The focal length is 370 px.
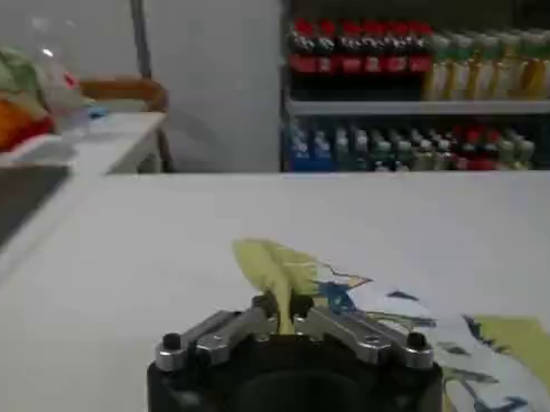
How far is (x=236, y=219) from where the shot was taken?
0.471m

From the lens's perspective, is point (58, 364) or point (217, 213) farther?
point (217, 213)

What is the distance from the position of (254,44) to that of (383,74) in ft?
2.350

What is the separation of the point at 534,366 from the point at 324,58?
1097mm

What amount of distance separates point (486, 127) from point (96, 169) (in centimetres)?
135.2

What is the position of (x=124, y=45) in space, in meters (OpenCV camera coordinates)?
(-0.707, -0.756, 1.711)

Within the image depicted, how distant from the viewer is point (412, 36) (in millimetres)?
1198

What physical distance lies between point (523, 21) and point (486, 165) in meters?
0.580

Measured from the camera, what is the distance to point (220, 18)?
5.412 ft

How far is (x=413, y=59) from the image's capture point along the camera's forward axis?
121.2 cm

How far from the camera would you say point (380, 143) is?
4.458ft

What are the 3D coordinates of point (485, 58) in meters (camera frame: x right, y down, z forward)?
(0.676, -0.474, 1.215)

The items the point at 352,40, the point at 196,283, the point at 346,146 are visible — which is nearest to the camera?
the point at 196,283

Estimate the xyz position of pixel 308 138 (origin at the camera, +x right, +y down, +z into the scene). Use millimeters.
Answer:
(127, -259, 1428)

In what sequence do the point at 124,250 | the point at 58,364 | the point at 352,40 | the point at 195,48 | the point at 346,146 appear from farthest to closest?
1. the point at 195,48
2. the point at 346,146
3. the point at 352,40
4. the point at 124,250
5. the point at 58,364

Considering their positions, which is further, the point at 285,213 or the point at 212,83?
the point at 212,83

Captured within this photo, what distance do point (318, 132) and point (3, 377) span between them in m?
1.303

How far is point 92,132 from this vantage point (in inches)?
31.55

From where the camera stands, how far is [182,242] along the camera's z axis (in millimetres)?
428

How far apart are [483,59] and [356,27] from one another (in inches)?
16.50

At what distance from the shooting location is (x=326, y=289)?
0.356m

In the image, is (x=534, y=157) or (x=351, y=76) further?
(x=534, y=157)

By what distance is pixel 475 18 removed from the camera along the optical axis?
1474 mm
